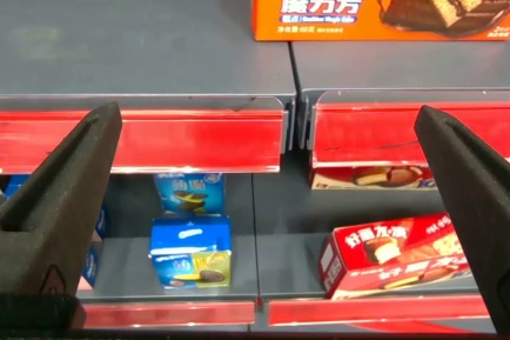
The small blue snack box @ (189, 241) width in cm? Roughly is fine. Approximately 10 centimeters.
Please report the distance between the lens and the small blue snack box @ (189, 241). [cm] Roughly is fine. Approximately 46 centimeters.
